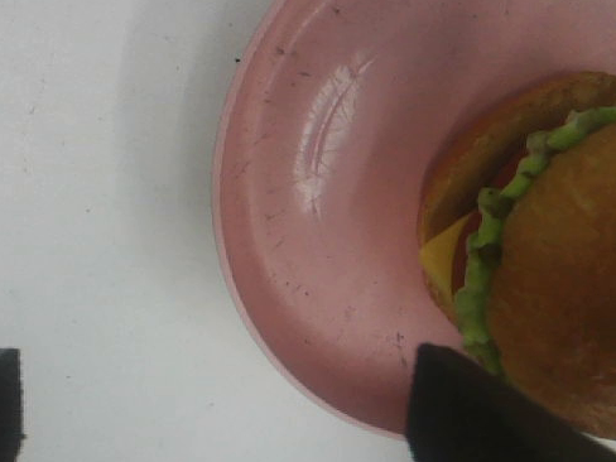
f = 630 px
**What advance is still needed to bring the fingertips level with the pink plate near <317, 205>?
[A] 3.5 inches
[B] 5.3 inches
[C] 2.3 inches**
[B]

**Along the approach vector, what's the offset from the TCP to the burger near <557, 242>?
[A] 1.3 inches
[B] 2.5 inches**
[B]

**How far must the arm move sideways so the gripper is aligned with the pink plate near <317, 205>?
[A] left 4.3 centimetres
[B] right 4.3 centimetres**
[B]

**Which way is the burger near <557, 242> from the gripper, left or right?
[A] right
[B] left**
[A]

